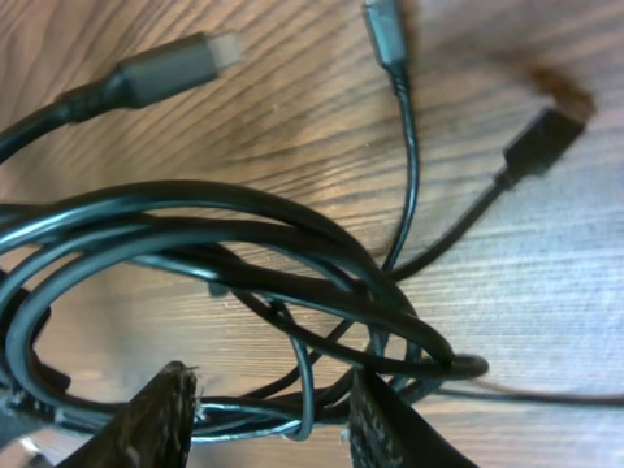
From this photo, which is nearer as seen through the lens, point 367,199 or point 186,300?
point 367,199

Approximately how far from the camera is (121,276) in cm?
33.0

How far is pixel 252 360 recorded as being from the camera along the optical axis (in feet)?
1.03

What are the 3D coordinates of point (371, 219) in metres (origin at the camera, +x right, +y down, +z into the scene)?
(0.029, -0.007, 0.211)

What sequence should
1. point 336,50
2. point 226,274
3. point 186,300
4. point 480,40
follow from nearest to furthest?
point 226,274
point 480,40
point 336,50
point 186,300

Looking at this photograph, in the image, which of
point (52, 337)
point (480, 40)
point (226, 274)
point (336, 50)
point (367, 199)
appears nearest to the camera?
point (226, 274)

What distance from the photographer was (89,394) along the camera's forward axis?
497mm

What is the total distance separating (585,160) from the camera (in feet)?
0.53

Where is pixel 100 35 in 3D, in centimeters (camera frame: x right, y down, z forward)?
(-11.4, -10.8, 21.8)

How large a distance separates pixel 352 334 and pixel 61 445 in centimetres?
66.9

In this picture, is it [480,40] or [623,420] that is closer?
[480,40]

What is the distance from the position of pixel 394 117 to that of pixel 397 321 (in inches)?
4.42

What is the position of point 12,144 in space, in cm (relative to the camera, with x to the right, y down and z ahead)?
(-6.5, -1.9, 8.5)

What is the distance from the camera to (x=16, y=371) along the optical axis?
0.09m

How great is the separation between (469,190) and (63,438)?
74.1 centimetres

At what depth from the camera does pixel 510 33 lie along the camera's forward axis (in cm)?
15.1

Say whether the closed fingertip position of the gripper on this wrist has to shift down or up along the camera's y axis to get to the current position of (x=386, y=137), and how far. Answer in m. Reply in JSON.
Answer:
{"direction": "up", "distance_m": 0.077}

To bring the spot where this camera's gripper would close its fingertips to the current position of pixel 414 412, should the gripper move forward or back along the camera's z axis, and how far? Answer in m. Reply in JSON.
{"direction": "back", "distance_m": 0.022}

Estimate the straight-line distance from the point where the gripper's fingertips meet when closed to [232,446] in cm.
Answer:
35.6

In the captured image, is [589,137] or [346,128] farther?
[346,128]

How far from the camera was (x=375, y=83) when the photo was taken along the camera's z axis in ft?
0.58

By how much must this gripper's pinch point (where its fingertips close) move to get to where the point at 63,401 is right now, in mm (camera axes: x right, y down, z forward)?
(-56, 9, 9)

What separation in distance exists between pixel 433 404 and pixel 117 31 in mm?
277

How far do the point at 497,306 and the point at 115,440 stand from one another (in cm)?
19.0

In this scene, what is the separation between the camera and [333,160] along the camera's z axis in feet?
0.66

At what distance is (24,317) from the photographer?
0.08m

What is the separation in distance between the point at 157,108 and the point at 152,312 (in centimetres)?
17.9
